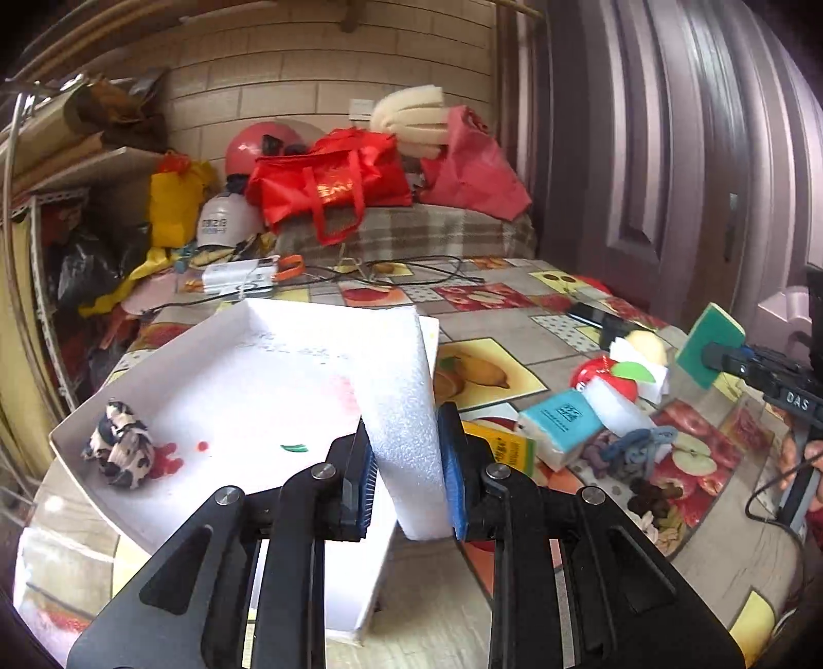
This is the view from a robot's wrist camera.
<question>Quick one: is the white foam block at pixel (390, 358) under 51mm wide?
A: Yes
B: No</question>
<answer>A</answer>
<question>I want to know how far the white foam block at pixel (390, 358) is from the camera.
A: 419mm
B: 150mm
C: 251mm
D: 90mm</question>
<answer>D</answer>
